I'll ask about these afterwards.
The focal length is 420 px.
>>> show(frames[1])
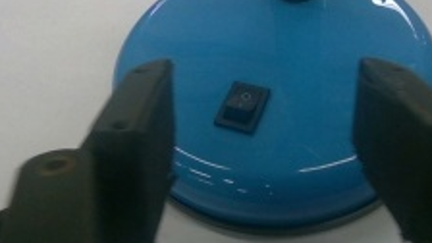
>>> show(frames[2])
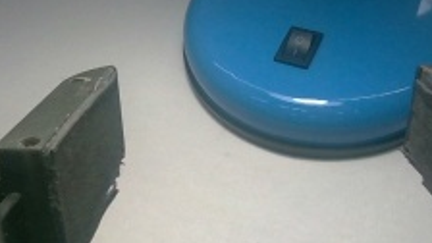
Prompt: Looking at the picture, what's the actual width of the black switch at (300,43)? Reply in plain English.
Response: My estimate is 1.4 cm.

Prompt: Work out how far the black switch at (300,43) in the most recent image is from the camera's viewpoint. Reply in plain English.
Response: It's roughly 18.2 cm from the lens.

